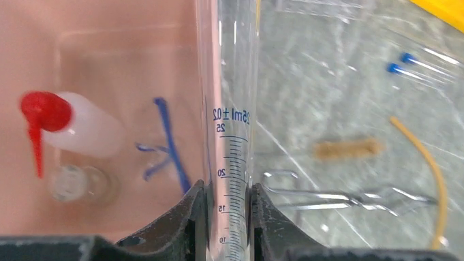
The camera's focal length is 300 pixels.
(1) To drag a selection box from the center of the white lid to the center of the bottle at (69, 123) in top-origin pixel coordinates, would the y displacement be positive or negative?
Solution: negative
(2) If you faced the camera, which of your ears, right or left, would be farther from the white lid?
Solution: left
(3) For someone standing in front of the camera and facing it, is the white lid to their right or left?
Solution: right
